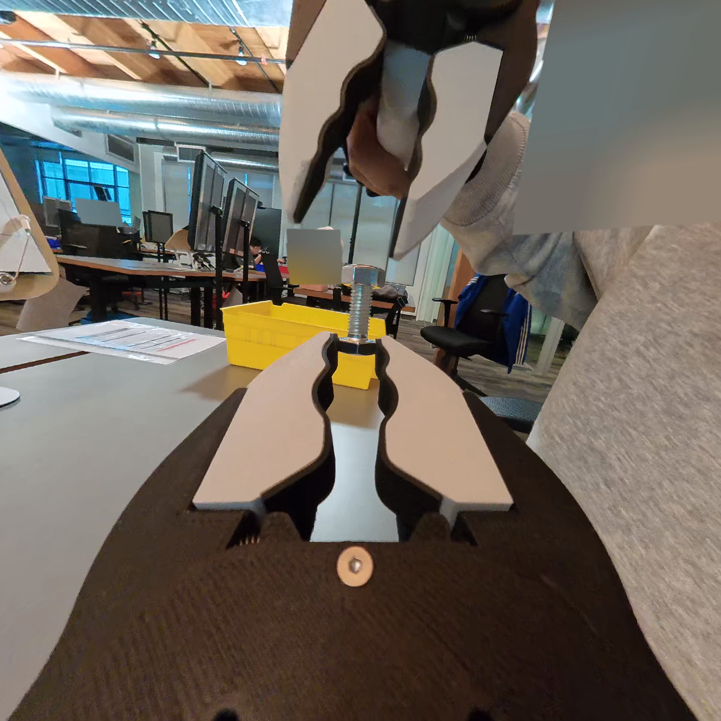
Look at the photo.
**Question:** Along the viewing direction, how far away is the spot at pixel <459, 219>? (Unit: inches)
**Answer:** 10.7 in

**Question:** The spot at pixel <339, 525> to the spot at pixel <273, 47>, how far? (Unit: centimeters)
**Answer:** 487.2 cm

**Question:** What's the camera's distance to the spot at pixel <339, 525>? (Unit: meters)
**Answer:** 0.249 m

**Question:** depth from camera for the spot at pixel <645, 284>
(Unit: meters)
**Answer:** 0.222 m

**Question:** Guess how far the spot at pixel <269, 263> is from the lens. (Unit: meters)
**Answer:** 3.585 m

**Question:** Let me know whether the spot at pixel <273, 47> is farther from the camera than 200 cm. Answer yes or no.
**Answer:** Yes

